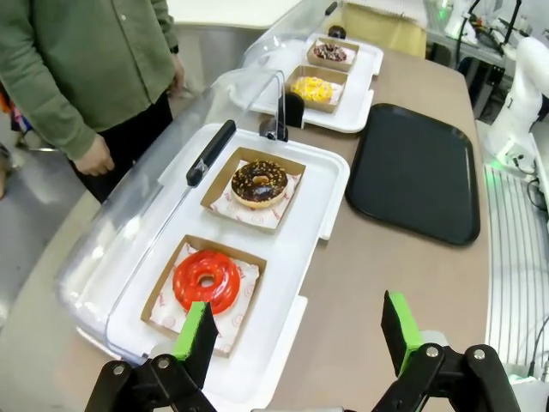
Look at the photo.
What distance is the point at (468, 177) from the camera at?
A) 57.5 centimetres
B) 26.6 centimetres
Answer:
A
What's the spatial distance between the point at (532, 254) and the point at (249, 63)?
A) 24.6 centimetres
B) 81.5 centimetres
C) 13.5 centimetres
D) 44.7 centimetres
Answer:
B
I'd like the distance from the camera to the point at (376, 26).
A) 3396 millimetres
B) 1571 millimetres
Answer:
B
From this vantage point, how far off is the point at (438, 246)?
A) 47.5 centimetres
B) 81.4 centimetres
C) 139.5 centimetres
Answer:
A
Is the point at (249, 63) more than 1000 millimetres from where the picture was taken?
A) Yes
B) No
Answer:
B
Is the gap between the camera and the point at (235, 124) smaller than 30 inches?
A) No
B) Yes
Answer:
B
